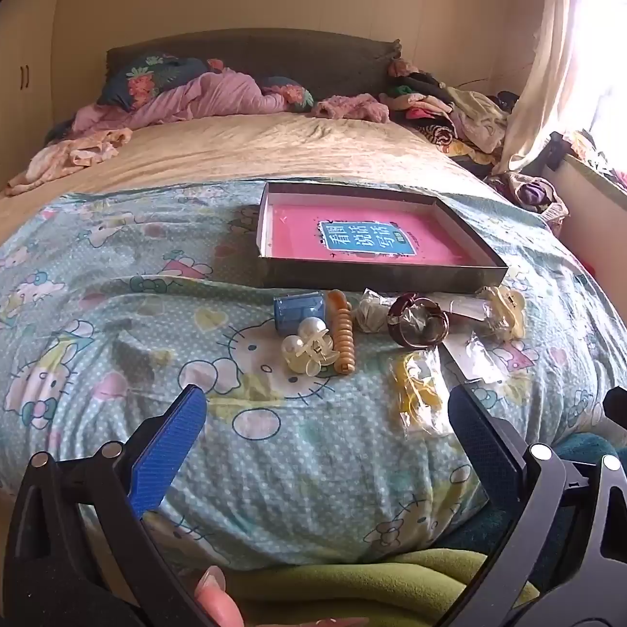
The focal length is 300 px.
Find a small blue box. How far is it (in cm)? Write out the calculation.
Pixel: (292, 310)
Edges: (274, 317), (324, 310)
Span in pixels = √((324 − 274)² + (317 − 310)²) = 50 px
Real span ≈ 4.3 cm
Distance = focal length × real span ÷ span in pixels = 300 × 4.3 ÷ 50 = 25.8 cm
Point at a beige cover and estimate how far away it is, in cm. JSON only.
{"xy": [283, 144], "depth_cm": 77.0}
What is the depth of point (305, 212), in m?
0.44
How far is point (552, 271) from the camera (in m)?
0.43
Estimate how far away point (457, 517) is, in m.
0.19
